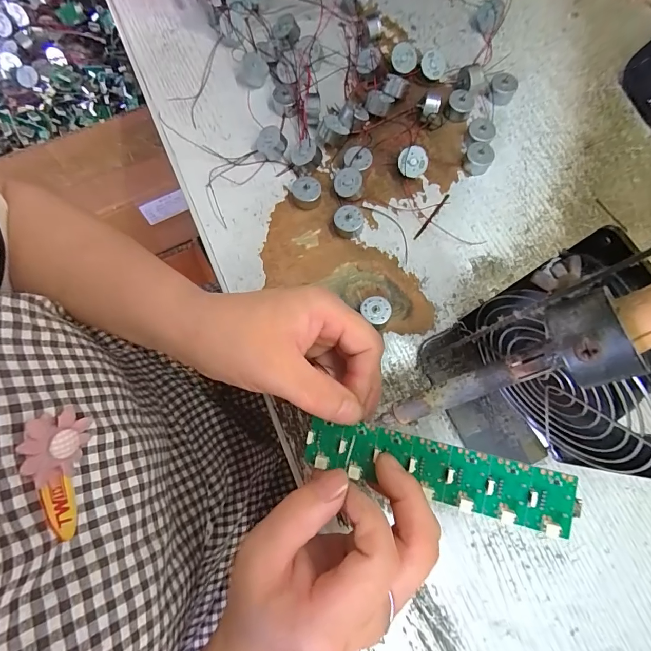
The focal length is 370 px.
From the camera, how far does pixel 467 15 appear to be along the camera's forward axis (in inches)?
14.40

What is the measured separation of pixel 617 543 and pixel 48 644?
0.34 metres

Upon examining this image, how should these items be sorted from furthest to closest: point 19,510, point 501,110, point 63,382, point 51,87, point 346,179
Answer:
point 51,87 > point 501,110 > point 346,179 > point 63,382 > point 19,510

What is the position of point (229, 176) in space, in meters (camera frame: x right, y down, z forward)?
(-0.082, -0.126, 0.314)

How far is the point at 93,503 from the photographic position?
0.686 ft

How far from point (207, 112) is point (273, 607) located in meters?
0.37

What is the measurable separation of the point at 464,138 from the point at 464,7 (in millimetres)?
154

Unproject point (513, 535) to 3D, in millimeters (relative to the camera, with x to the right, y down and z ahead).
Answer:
(128, 143, 253)

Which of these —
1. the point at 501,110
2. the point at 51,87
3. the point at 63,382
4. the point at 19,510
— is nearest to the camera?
the point at 19,510

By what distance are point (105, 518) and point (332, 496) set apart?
132mm

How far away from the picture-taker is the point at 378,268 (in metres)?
0.30

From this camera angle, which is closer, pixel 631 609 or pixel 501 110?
pixel 631 609

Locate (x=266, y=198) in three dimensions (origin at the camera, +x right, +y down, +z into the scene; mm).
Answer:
(-50, -107, 312)

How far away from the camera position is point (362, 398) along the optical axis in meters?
0.21

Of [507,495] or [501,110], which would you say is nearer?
[507,495]

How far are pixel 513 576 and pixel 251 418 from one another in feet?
1.05

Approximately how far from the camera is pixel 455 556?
248 millimetres

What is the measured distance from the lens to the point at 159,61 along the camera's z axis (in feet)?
1.14

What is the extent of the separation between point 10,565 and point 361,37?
448 mm

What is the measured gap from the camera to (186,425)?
14.22 inches

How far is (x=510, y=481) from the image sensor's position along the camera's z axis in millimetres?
187

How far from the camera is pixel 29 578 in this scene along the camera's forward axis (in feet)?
0.55

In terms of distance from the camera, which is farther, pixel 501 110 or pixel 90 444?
pixel 501 110
